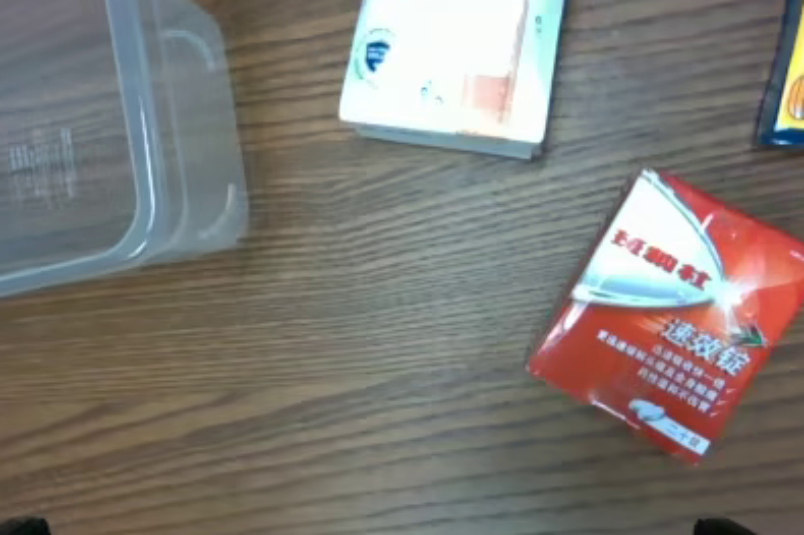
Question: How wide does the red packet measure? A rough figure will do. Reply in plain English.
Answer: The red packet: about 7 cm.

